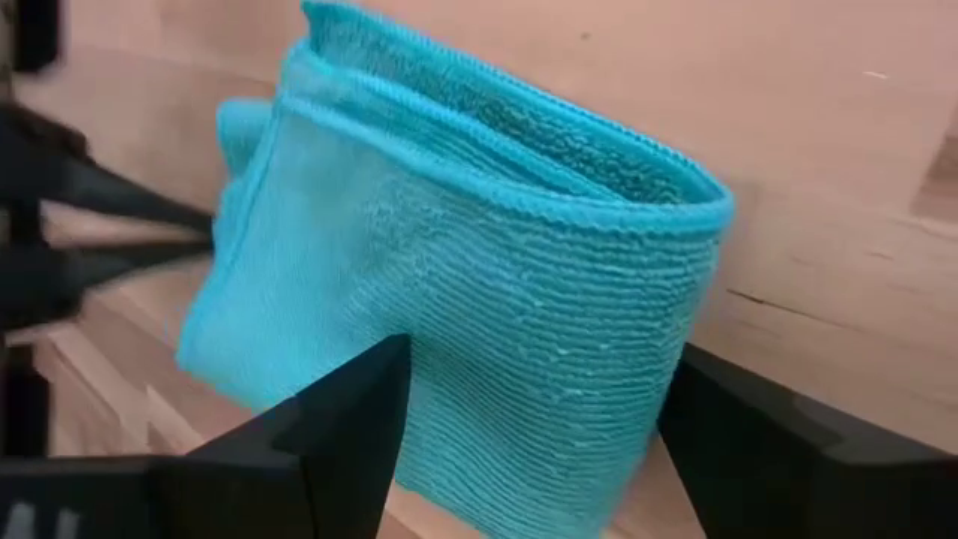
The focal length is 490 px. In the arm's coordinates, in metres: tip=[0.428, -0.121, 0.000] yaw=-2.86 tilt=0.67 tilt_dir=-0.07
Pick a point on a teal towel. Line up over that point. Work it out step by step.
Teal towel: pixel (454, 214)
Going straight down, the gripper lands at: (533, 354)
Gap right in the picture ≈ -0.007 m
Gap up in the picture ≈ 0.031 m
Picture right, in the arm's axes = (cos(yaw), sin(yaw)) = (cos(-2.86), sin(-2.86)) = (-0.961, -0.278)
Picture up, in the arm's axes = (-sin(yaw), cos(yaw)) = (0.278, -0.961)
Move = gap right × picture right + gap up × picture up = -0.007 × (-0.961, -0.278) + 0.031 × (0.278, -0.961) = (0.015, -0.028) m
Target = tip + move = (0.428, -0.121) + (0.015, -0.028) = (0.443, -0.149) m
Length of the move = √(0.015² + (-0.028)²) = 0.032 m
Lined up before the move (within 0.02 m)? 0.032 ≥ 0.02, so no
